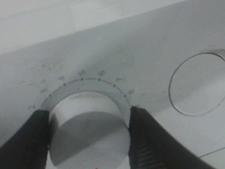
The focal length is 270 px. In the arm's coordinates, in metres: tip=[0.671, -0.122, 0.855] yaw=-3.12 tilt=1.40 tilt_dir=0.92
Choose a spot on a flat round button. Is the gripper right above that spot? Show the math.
Flat round button: pixel (200, 83)
Where the gripper would land: (88, 129)
Error right in the picture ~ -0.008 m (measured in the arm's xy plane; from this camera angle, the point appears right of the landing spot)
Error up in the picture ~ -0.010 m (measured in the arm's xy plane; from this camera angle, the point appears above the landing spot)
Picture right, in the arm's axes = (cos(yaw), sin(yaw)) = (cos(-3.12), sin(-3.12)) = (-1.000, -0.022)
Picture up, in the arm's axes = (-sin(yaw), cos(yaw)) = (0.022, -1.000)
Move = error right * picture right + error up * picture up = -0.008 * (-1.000, -0.022) + (-0.010) * (0.022, -1.000) = (0.008, 0.010) m
New position = tip + move = (0.671, -0.122) + (0.008, 0.010) = (0.679, -0.112) m
Length of the move = sqrt(0.008**2 + 0.010**2) = 0.013 m
Lined up (within 0.02 m)? 0.013 < 0.02, so yes
